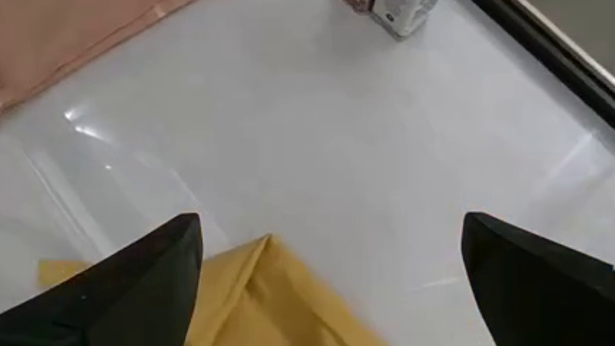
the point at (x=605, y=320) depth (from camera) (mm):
67
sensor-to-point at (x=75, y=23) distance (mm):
430
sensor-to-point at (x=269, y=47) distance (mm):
438
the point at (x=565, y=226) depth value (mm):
403
